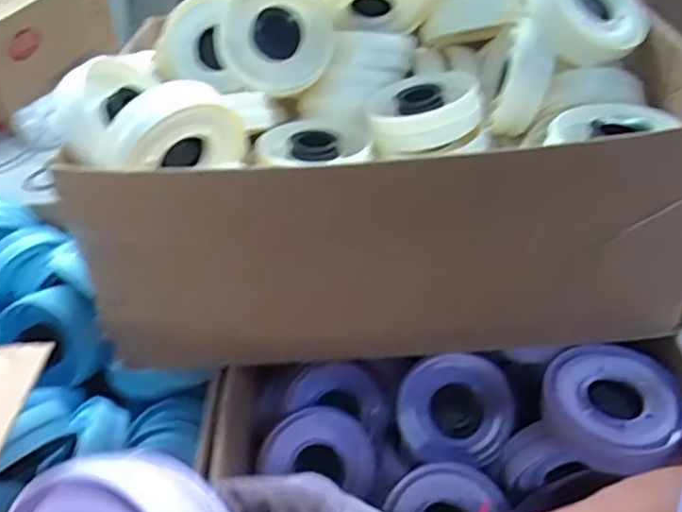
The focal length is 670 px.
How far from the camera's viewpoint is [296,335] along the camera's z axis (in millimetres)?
665

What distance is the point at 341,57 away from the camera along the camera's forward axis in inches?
31.50

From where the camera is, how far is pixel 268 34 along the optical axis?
0.751m

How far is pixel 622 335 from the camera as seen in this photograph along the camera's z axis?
0.707 meters

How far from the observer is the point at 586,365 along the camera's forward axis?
0.712 metres

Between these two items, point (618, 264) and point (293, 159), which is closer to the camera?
point (618, 264)

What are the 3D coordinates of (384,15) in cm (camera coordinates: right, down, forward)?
(5.4, -29.8, 82.8)

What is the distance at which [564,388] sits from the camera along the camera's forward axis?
0.704 metres

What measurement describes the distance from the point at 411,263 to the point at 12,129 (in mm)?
1674

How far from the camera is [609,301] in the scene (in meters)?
0.667

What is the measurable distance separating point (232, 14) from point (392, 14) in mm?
198

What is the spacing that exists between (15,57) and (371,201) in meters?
1.796

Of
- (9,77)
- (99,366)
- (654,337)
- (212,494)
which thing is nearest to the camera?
(212,494)

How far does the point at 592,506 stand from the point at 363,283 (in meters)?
0.292

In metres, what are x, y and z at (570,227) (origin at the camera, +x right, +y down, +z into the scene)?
(0.202, -0.026, 0.599)

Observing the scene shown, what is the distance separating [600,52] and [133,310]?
0.553 meters

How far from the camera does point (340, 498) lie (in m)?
0.318

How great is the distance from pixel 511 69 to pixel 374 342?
337mm

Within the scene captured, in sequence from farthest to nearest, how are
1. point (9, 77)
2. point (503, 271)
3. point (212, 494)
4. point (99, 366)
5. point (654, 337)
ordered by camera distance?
point (9, 77)
point (99, 366)
point (654, 337)
point (503, 271)
point (212, 494)

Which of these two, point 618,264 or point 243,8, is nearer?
point 618,264

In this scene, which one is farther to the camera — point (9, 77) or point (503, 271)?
point (9, 77)

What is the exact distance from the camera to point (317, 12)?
77.5 cm

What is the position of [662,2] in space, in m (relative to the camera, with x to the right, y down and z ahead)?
(0.542, -0.427, 1.134)
